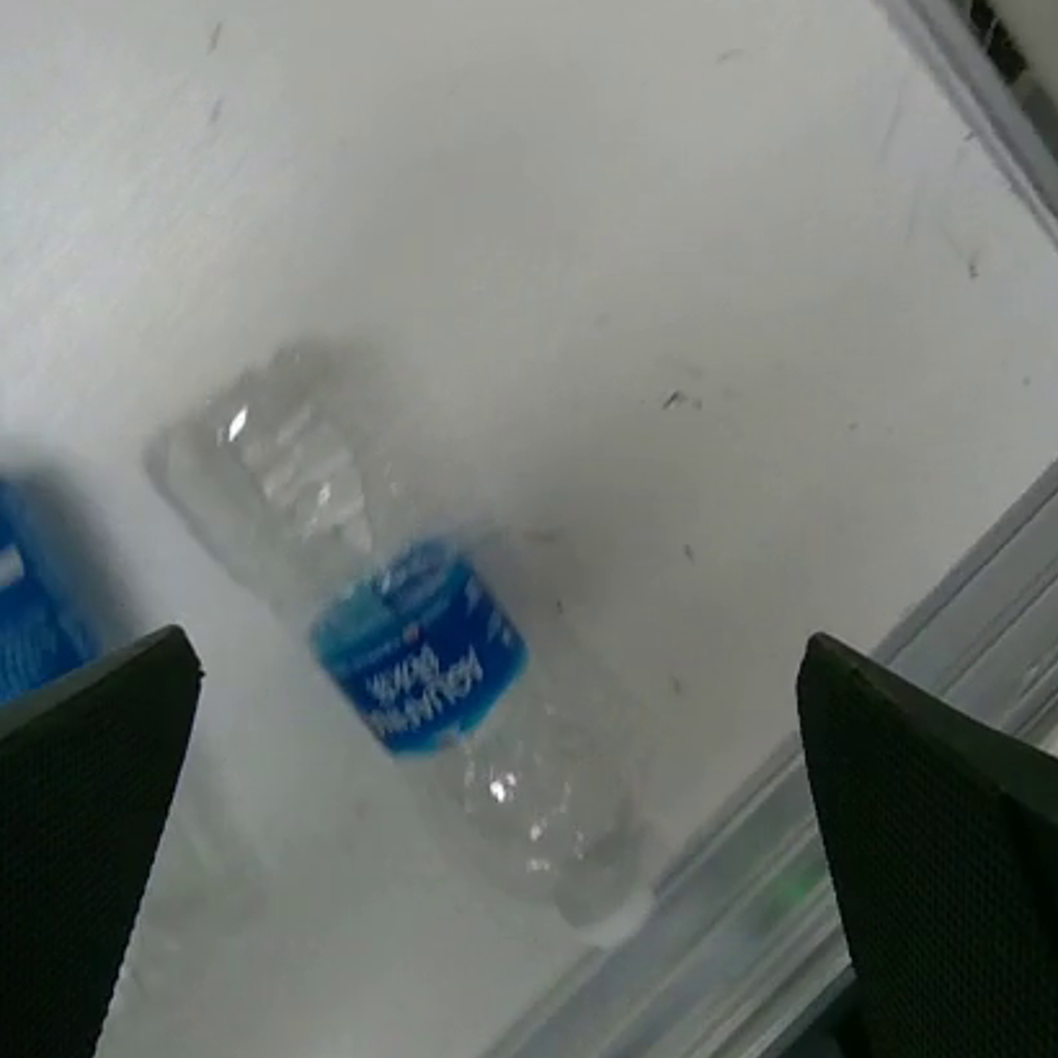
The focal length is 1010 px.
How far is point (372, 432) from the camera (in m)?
0.34
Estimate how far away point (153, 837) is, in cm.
13.5
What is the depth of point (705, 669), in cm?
37.9
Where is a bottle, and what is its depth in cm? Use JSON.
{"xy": [292, 491], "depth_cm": 33.5}
